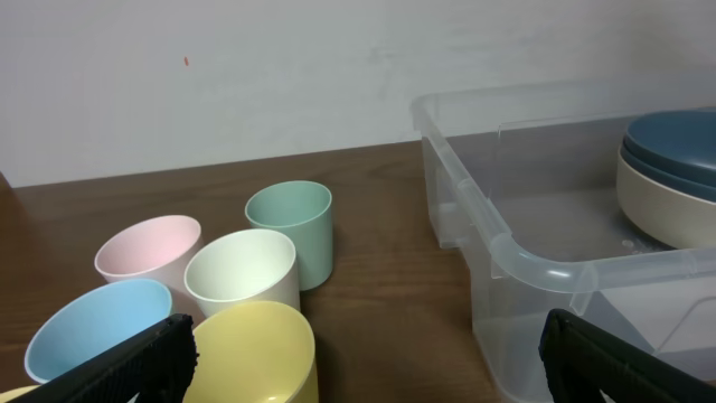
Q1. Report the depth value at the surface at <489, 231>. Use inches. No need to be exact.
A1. 7 inches

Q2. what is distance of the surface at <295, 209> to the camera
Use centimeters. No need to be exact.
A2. 35 centimeters

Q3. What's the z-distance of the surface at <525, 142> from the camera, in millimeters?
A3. 388 millimeters

